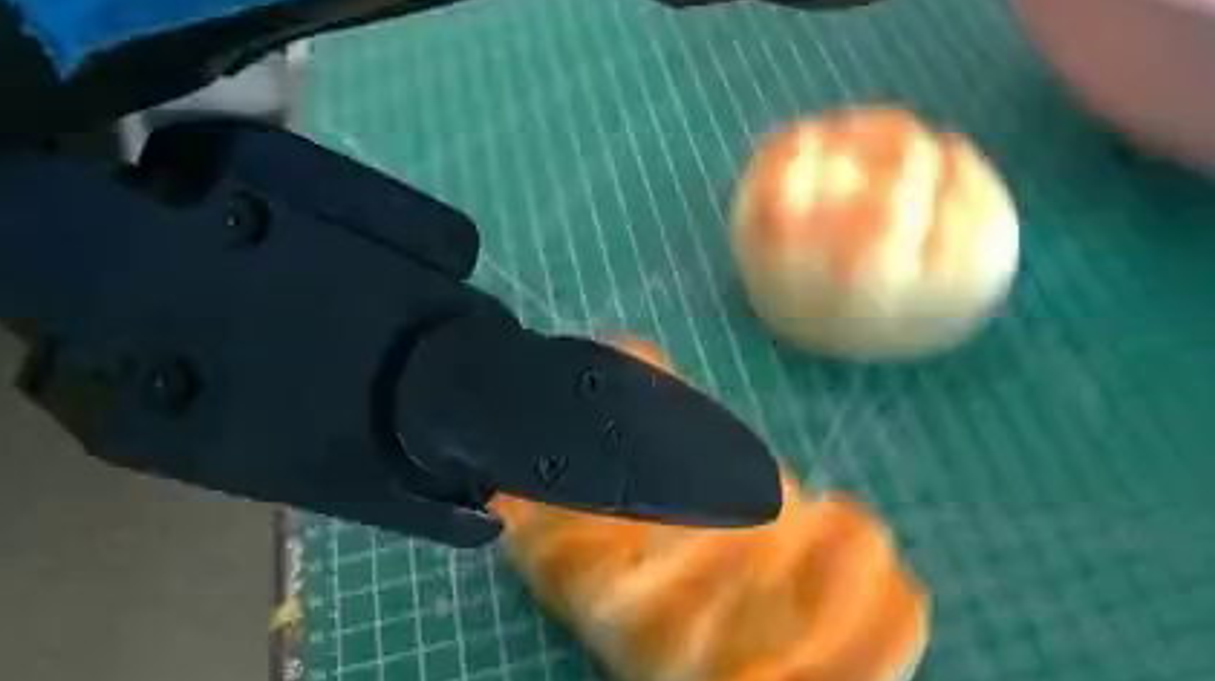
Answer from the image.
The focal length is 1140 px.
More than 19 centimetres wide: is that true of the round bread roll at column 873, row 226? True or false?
false
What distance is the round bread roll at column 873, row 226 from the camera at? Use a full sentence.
In camera coordinates, the round bread roll at column 873, row 226 has a depth of 30.0 centimetres.
